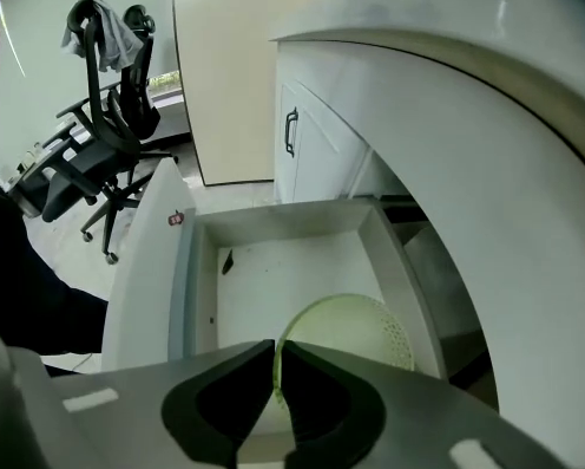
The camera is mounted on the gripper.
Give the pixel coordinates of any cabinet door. (316, 144)
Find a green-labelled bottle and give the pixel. no green-labelled bottle visible
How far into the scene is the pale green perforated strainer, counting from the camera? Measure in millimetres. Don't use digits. one hundred twenty-one millimetres
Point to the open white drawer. (262, 265)
